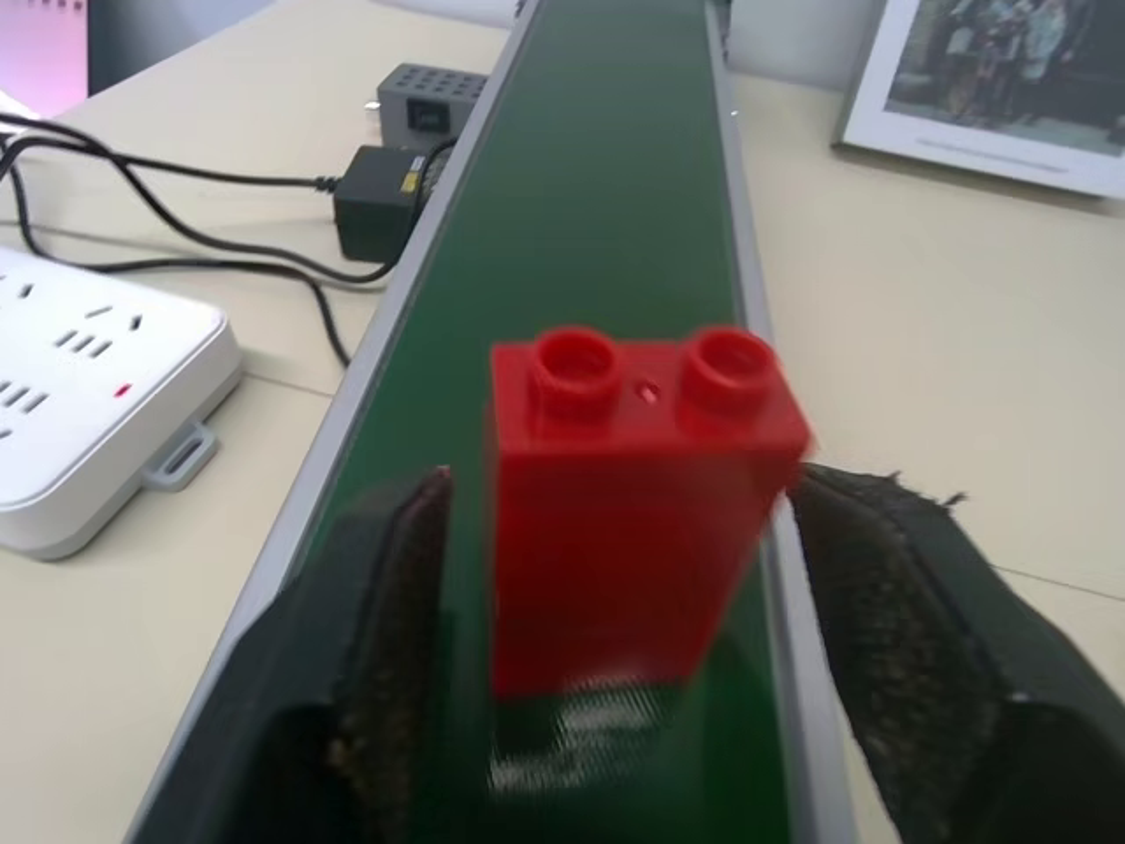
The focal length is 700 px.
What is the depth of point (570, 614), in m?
0.098
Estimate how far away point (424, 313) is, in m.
0.170
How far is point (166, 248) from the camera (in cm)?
30.0
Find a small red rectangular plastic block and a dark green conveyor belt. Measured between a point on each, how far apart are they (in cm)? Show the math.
Small red rectangular plastic block: at (635, 500), depth ≈ 8.2 cm
Dark green conveyor belt: at (598, 192), depth ≈ 22.0 cm
Difference in the image plane ≈ 8.3 cm
Depth difference = 22.0 - 8.2 = 13.8 cm
Total distance = √(difference in the image plane² + depth difference²) = √(8.3² + 13.8²) = 16.1 cm
